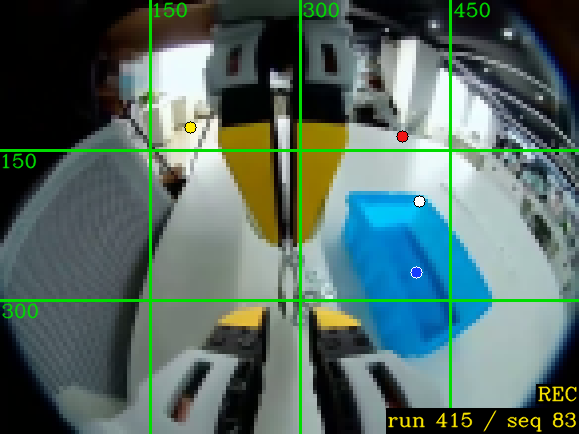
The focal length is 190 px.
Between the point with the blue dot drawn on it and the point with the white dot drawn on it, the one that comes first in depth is the point with the blue dot drawn on it.
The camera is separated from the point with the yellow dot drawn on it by 307 cm.
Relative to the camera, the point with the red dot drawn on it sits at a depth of 66 cm.
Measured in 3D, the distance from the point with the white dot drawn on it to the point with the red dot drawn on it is 64 cm.
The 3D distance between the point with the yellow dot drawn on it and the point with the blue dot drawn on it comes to 406 cm.
